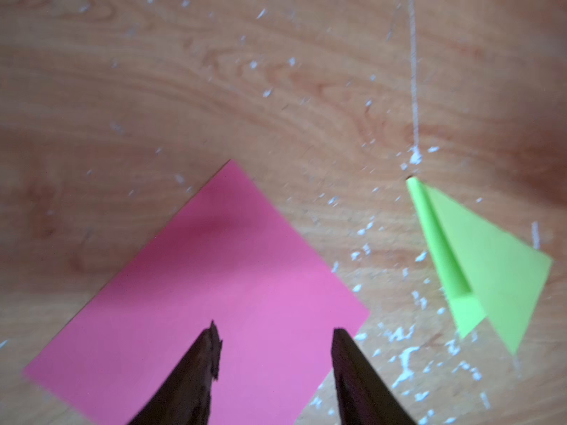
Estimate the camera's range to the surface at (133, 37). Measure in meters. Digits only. 0.121
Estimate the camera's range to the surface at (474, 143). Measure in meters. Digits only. 0.224
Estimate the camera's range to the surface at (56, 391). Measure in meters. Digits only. 0.112
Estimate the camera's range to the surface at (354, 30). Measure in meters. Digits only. 0.174
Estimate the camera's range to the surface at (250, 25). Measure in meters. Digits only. 0.145
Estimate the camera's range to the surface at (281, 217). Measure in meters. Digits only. 0.154
